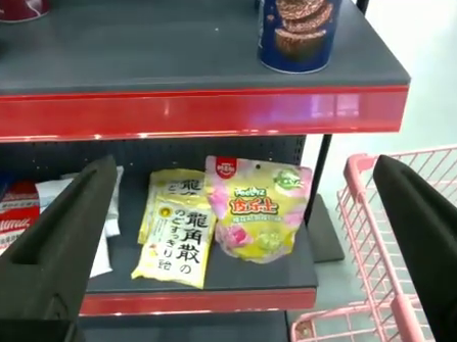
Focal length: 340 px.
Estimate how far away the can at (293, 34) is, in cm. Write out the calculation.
True span: about 6.0 cm
Edge pixels: (260, 34), (334, 34)
Apparent span = 334 - 260 = 74 px
Depth = focal length * true span / apparent span = 340 * 6.0 / 74 = 27.6 cm
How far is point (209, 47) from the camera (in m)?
0.33
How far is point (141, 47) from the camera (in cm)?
33.7
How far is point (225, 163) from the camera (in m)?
0.55
